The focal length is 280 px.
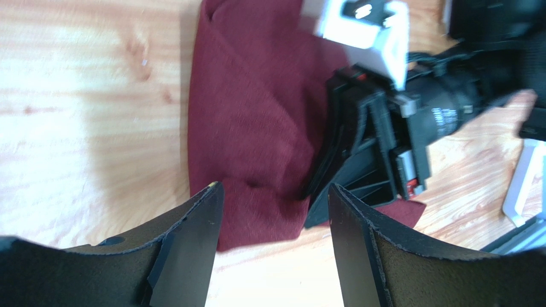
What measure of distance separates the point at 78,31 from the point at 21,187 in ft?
0.319

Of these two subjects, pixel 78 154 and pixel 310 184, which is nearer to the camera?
pixel 78 154

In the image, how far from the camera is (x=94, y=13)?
0.170m

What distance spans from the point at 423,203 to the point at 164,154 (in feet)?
1.031

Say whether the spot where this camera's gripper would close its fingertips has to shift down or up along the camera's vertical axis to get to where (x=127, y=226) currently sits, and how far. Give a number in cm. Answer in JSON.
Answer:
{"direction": "down", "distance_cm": 2.8}

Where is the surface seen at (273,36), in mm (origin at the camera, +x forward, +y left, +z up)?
(235, 3, 101)

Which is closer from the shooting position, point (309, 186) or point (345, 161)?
point (345, 161)

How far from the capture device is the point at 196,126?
20.3cm

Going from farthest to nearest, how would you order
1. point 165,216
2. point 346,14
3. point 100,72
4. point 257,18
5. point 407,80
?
point 257,18, point 407,80, point 100,72, point 346,14, point 165,216

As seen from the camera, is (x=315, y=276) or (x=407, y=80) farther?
(x=315, y=276)

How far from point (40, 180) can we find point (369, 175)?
220mm

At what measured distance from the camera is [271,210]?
0.220 meters

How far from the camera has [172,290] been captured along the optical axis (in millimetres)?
78

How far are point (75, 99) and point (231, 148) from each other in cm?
10.5

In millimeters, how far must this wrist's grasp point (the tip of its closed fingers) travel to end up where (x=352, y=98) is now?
82

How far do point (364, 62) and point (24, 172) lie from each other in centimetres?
22.0

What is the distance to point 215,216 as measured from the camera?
0.423ft

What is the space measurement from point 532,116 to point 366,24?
0.128 meters

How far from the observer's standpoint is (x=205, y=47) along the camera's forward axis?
20.2cm

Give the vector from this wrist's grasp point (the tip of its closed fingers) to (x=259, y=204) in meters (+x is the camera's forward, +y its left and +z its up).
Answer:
(0.068, 0.013, -0.019)

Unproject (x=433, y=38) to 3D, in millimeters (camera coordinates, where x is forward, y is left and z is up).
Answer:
(361, -206, 155)

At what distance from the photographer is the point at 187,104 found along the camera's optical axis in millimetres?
202

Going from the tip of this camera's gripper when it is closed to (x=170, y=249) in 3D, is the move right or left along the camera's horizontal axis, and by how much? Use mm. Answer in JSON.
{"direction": "left", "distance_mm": 28}

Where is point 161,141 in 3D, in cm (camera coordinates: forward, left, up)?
(19.4, 8.1, 1.0)

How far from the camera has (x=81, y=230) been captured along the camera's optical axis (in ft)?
0.563

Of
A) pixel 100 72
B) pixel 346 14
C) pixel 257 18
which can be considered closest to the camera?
pixel 346 14

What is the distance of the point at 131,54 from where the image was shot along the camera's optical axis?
0.181m
